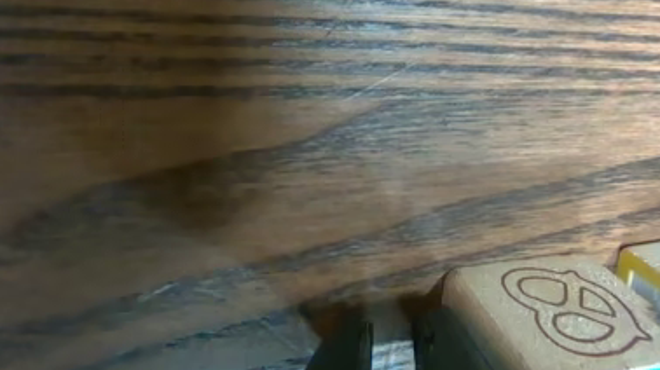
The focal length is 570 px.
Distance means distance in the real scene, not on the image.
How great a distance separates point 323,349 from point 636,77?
2.71 inches

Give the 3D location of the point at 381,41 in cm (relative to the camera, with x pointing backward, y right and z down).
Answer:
(-8.1, 0.8, -2.1)

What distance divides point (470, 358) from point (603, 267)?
0.135 feet

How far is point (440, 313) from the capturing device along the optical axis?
8.9 cm

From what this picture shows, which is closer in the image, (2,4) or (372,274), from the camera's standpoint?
(2,4)

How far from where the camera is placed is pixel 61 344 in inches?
3.51

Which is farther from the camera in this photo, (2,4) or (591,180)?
(591,180)

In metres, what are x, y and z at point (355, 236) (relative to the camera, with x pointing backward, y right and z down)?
(-0.093, 0.004, 0.008)

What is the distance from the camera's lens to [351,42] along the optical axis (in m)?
0.080

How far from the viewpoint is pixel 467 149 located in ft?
0.298

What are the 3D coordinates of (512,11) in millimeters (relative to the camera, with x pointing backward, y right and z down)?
(-83, 28, -27)

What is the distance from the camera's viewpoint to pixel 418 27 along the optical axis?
0.267 ft

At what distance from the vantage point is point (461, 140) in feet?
0.295

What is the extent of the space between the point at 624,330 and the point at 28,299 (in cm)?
8.7

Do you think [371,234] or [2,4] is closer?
[2,4]

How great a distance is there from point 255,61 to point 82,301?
4.3 centimetres

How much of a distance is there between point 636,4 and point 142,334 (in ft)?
0.310

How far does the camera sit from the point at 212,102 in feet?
0.261

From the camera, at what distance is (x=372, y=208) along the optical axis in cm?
9.1

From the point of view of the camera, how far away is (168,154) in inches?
3.20

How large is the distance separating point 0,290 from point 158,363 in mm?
25
